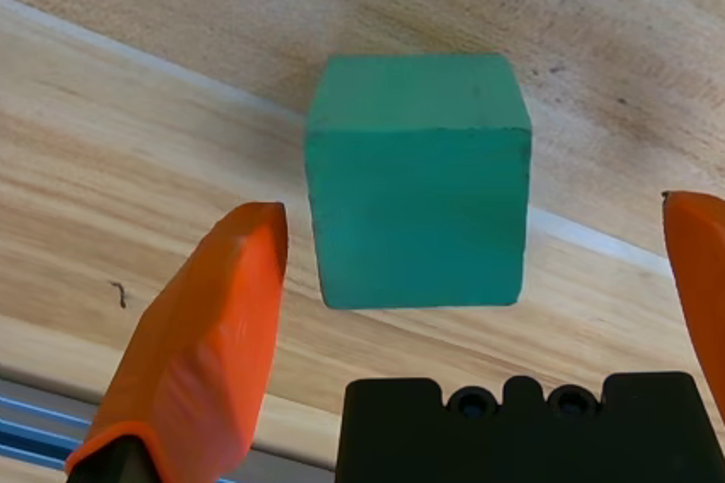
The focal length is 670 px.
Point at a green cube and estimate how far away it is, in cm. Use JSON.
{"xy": [419, 177], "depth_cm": 12.1}
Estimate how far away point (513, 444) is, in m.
0.07
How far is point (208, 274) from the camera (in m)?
0.11
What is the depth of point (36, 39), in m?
0.15
